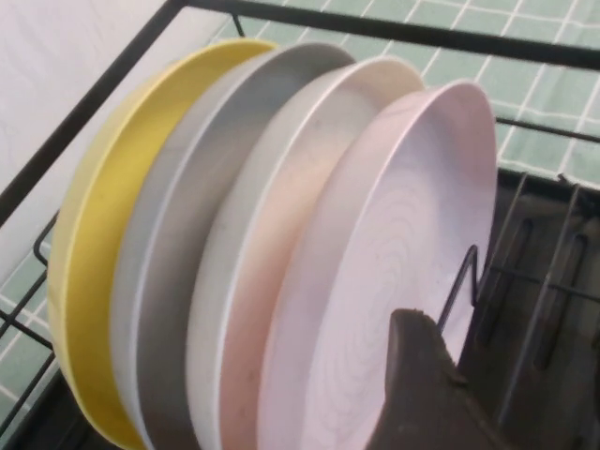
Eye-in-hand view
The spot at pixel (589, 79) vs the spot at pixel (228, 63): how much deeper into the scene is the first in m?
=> 0.179 metres.
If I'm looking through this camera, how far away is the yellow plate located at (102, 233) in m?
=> It's 0.196 metres away.
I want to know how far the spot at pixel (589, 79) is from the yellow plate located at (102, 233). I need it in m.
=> They're about 0.351 metres apart.
